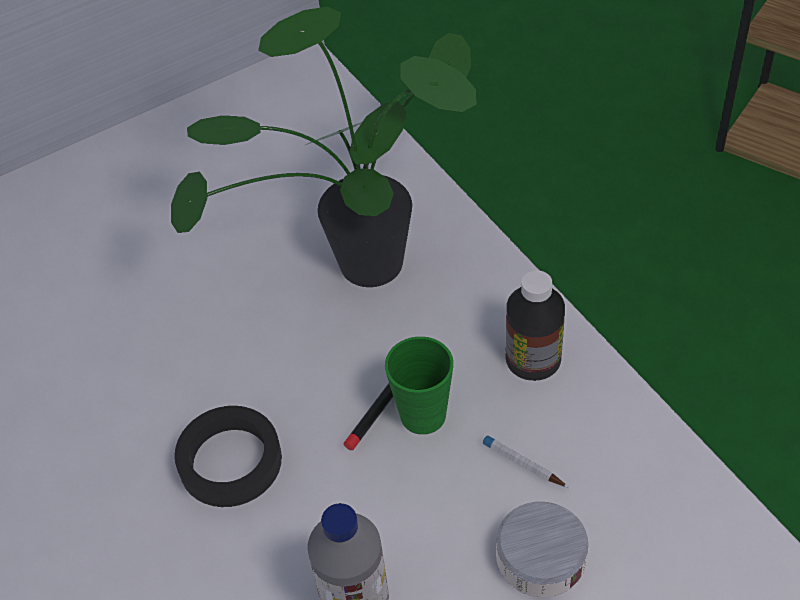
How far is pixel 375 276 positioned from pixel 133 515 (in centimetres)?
36.7

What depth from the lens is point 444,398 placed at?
47.05 inches

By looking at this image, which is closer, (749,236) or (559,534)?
(559,534)

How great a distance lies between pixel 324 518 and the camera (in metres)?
1.014

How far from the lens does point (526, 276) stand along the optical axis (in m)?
1.196

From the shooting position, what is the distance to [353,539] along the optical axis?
1021mm

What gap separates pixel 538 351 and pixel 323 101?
1.689 ft

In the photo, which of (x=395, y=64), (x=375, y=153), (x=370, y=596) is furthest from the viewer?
(x=395, y=64)

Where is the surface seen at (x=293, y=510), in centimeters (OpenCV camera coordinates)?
(-10.5, 20.7, 119.2)

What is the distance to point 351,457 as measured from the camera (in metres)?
1.226

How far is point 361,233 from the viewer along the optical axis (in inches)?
50.82

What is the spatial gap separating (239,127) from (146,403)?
313 millimetres

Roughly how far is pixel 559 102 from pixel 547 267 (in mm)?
450

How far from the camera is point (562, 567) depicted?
3.604 feet

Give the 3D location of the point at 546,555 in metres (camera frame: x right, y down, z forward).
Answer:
(0.134, 0.234, 1.107)

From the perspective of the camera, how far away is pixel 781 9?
86.95 inches
